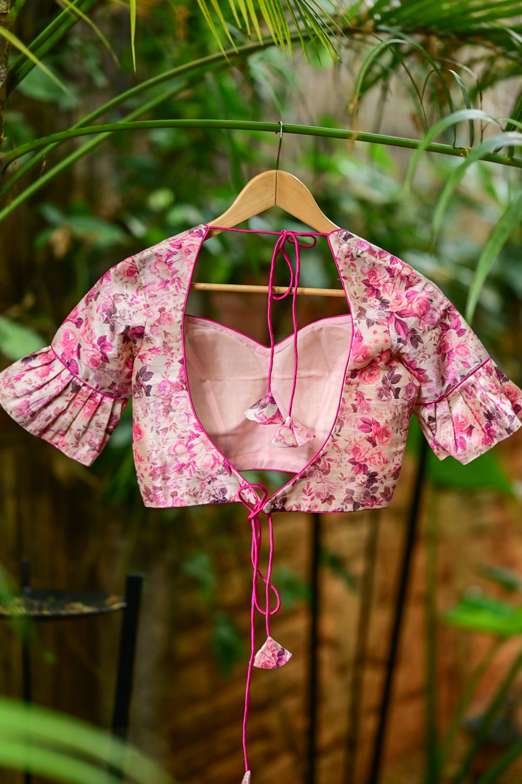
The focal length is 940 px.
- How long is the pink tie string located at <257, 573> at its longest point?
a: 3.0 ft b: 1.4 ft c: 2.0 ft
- b: 1.4 ft
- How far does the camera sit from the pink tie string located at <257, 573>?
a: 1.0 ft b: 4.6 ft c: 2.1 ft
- b: 4.6 ft
